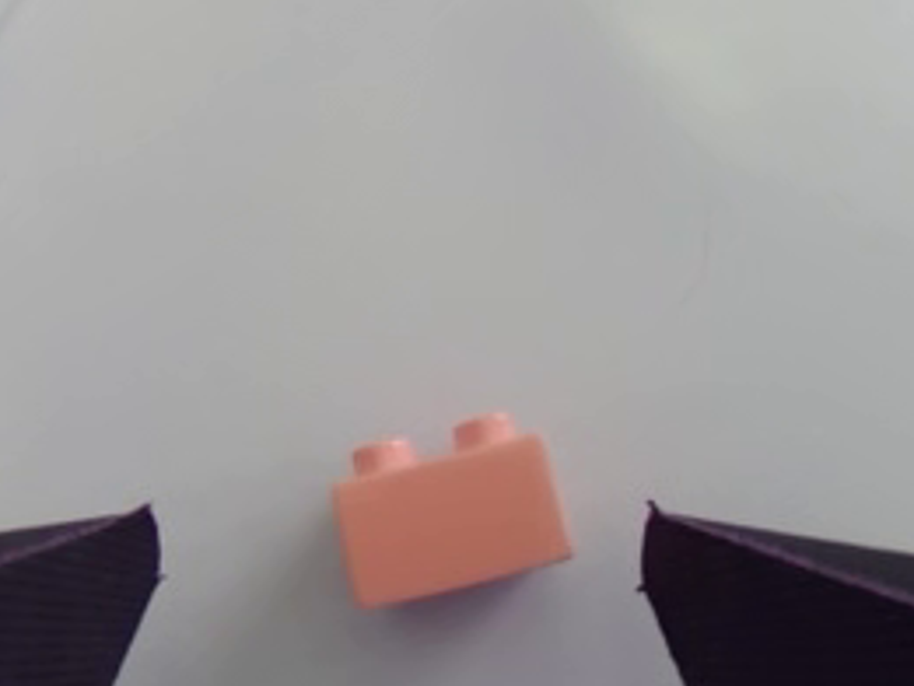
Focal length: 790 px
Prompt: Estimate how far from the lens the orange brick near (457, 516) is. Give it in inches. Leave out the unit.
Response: 4.3

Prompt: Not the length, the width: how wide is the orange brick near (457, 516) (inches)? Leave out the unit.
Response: 0.8

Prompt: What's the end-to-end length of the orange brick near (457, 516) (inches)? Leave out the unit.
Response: 1.2

